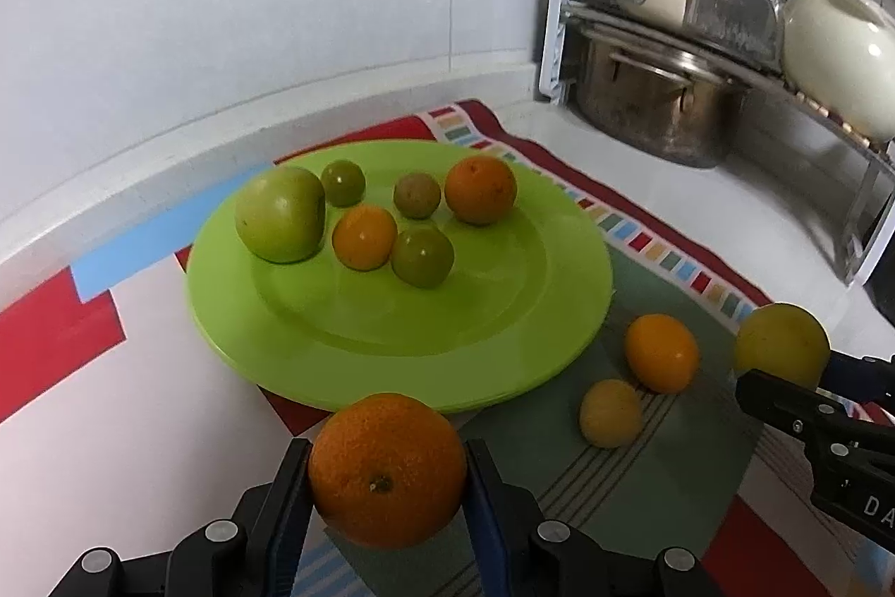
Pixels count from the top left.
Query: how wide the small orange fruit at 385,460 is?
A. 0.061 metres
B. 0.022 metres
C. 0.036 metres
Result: C. 0.036 metres
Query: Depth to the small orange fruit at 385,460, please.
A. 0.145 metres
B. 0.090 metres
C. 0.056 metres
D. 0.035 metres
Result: B. 0.090 metres
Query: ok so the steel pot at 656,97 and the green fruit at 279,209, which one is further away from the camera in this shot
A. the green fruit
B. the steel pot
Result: B. the steel pot
